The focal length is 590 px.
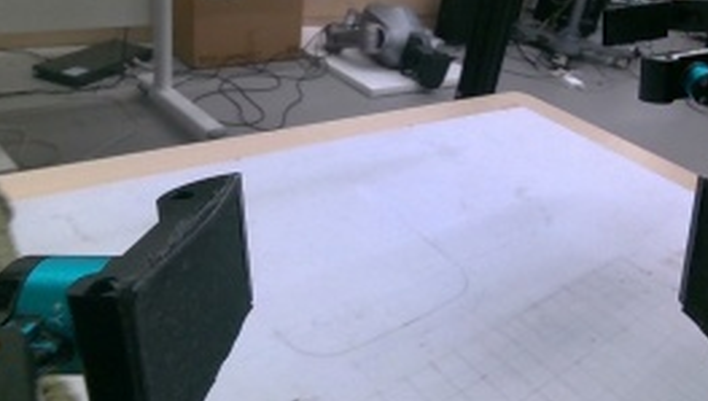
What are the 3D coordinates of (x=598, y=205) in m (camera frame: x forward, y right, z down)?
(0.531, 0.231, 0.005)

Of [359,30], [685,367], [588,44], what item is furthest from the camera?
[588,44]

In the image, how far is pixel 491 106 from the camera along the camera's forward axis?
29.50 inches

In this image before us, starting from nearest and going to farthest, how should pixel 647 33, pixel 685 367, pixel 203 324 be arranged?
pixel 203 324 < pixel 647 33 < pixel 685 367

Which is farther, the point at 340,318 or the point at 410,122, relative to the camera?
the point at 410,122

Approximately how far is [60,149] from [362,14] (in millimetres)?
1542

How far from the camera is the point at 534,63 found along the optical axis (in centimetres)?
335.1

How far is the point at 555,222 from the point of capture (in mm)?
494

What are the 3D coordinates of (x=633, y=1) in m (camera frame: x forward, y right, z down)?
(0.326, 0.165, -0.118)

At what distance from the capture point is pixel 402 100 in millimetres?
2439

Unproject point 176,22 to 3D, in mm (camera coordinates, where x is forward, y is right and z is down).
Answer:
(2463, -726, -735)

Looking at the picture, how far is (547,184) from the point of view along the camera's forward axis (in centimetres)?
55.7

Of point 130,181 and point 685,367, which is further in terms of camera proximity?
point 130,181

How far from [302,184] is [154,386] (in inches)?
16.83

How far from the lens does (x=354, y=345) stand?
34.6 centimetres

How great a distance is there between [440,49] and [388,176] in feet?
7.066

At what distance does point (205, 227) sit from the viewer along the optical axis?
0.281 feet

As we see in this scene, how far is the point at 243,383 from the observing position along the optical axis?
31.4 cm

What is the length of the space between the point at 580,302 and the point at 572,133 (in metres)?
0.342

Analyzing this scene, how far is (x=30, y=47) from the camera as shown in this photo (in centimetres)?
238.5

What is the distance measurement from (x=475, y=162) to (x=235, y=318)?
0.502 metres

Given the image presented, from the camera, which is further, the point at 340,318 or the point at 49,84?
the point at 49,84

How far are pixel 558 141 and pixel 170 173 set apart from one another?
0.423 meters
